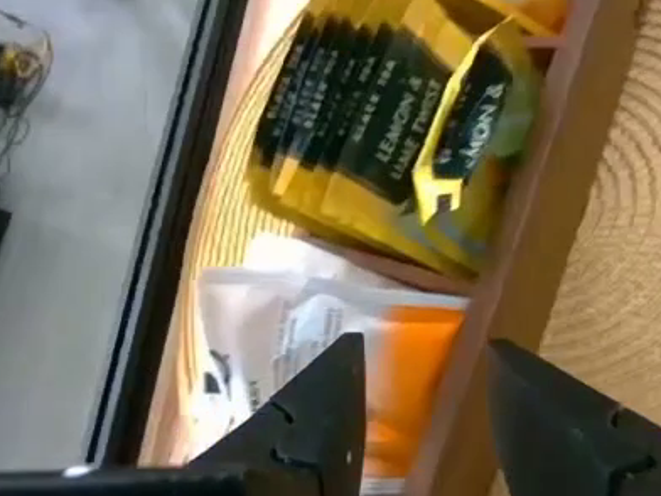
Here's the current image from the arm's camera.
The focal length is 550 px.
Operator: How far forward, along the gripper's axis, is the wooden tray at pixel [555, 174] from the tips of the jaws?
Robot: 68 mm
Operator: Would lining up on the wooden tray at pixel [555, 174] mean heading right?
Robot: Yes
